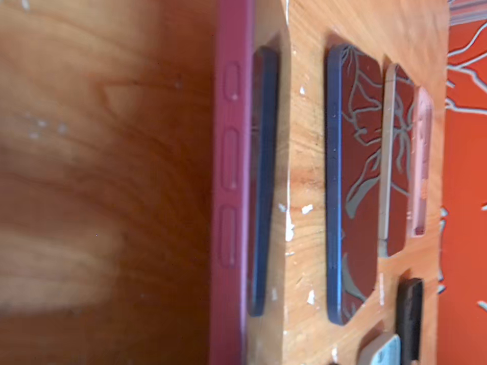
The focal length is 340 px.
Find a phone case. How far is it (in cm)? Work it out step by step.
Pixel: (352, 134)
Opposite edges: (352, 316), (354, 47)
Span in the image = √((354 − 352)² + (316 − 47)²) = 269 px
True span ≈ 14.6 cm
Depth = focal length × true span ÷ span in the image = 340 × 14.6 ÷ 269 = 18.5 cm
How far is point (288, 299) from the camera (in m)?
0.16
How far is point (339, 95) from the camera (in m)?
0.18
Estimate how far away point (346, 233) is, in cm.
19.2
